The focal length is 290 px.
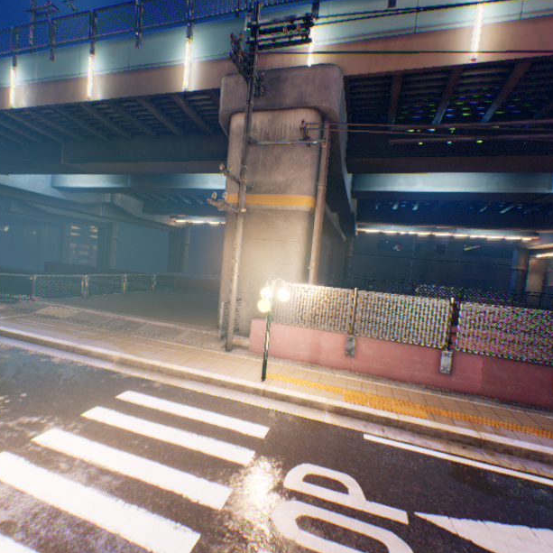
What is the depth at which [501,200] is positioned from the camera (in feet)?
57.9

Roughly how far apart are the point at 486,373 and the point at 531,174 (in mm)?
14687

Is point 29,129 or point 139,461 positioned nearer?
point 139,461

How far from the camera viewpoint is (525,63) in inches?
340

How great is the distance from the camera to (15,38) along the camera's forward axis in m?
14.3

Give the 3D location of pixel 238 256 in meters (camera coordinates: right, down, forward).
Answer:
(-1.11, -0.58, 8.49)

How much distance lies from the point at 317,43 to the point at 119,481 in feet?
42.7

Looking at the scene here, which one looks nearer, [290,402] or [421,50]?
[290,402]

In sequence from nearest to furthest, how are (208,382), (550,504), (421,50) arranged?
(550,504)
(208,382)
(421,50)

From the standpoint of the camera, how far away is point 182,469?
3.98 metres

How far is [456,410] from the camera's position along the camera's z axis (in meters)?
6.16

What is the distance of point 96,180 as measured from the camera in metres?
24.5

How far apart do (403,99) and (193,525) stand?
13782 mm

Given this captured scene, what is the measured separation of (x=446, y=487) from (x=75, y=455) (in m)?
5.31

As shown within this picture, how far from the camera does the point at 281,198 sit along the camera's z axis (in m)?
9.85

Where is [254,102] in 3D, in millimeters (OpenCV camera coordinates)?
(-744, -5975, 9990)

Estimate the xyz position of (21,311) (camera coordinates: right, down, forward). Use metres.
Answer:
(-9.90, 1.37, 11.13)

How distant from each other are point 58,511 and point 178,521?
134 cm

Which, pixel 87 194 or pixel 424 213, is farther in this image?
pixel 87 194

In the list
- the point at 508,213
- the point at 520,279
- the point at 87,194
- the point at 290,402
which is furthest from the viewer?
the point at 520,279

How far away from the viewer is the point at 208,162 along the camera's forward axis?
15.5 m

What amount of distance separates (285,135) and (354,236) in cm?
2750

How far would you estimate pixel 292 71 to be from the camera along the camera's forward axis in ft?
31.5
